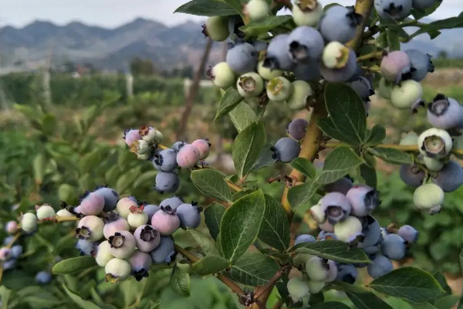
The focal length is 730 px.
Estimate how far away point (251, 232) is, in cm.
30.3
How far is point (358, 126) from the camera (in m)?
0.30
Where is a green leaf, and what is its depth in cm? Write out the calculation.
Location: (409, 285)
Edge pixels: (371, 282), (444, 291)
Span in pixels = sqrt((444 - 371)^2 + (291 - 282)^2) = 74 px
True span ≈ 3.2 cm
Depth = focal length * true span / span in pixels = 730 * 3.2 / 74 = 31.6 cm
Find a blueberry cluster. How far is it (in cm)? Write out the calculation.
Location: (130, 230)
Edge pixels: (57, 215), (197, 225)
Span in pixels = sqrt((197 - 57)^2 + (225 - 215)^2) = 140 px
True span ≈ 6.1 cm
Depth = focal length * true span / span in pixels = 730 * 6.1 / 140 = 31.8 cm
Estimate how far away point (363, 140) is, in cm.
30.3
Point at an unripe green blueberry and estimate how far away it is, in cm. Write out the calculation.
Location: (434, 143)
Edge pixels: (417, 141), (451, 144)
Span in pixels = sqrt((451 - 417)^2 + (144 - 141)^2) = 34 px
True span ≈ 1.3 cm
Depth = focal length * true span / span in pixels = 730 * 1.3 / 34 = 27.9 cm
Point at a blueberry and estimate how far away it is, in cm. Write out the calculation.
Location: (339, 24)
Edge pixels: (320, 32), (360, 15)
Span in pixels = sqrt((360 - 320)^2 + (32 - 15)^2) = 43 px
True span ≈ 1.6 cm
Depth = focal length * true span / span in pixels = 730 * 1.6 / 43 = 27.2 cm
